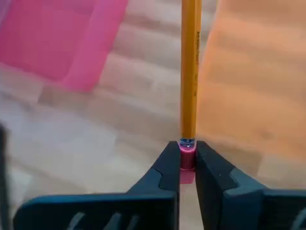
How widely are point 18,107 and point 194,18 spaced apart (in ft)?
0.94

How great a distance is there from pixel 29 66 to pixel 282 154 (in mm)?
342

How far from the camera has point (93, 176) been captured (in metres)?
0.26

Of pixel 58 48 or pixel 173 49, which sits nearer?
pixel 173 49

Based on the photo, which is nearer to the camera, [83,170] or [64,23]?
[83,170]

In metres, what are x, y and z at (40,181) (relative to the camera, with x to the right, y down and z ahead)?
(-0.139, 0.083, 0.267)

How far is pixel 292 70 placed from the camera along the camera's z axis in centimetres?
23.5

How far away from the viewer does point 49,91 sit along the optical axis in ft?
0.93

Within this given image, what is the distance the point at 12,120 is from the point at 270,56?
1.120 ft

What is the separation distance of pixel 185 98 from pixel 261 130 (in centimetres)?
18.2

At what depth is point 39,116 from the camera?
281 millimetres

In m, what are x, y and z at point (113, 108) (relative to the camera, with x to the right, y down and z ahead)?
(-0.049, -0.008, 0.266)

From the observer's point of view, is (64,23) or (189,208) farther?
(64,23)

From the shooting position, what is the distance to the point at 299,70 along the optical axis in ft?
0.76

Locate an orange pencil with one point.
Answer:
[190, 70]

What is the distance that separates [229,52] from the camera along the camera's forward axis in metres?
0.25

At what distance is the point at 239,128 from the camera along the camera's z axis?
0.24 m

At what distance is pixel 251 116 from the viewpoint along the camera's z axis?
0.24m
